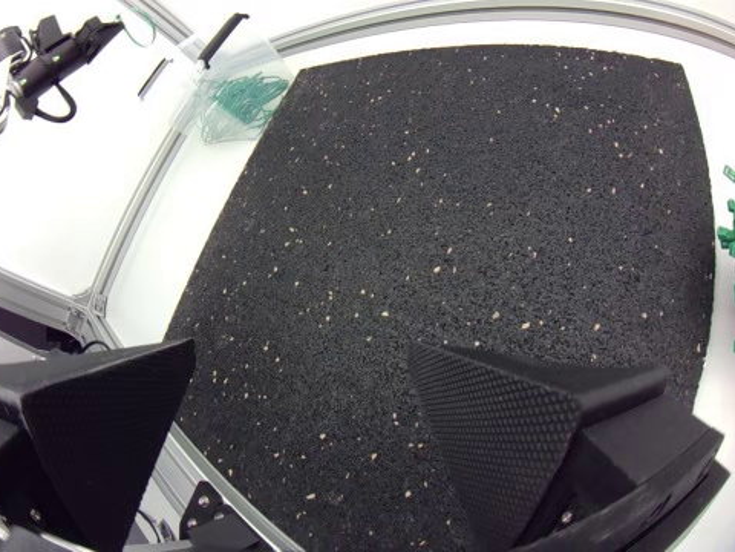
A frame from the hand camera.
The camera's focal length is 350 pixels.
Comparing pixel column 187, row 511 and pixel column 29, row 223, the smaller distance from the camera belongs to pixel column 187, row 511.
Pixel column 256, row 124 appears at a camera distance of 50.7cm.
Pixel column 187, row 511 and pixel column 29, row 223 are 67.3cm apart.
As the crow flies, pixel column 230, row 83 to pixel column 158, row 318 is 40.3cm.
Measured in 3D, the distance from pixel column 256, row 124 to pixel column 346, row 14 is 27.4cm.
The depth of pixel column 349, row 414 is 28.7cm.
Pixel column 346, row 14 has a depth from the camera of 50.1cm.
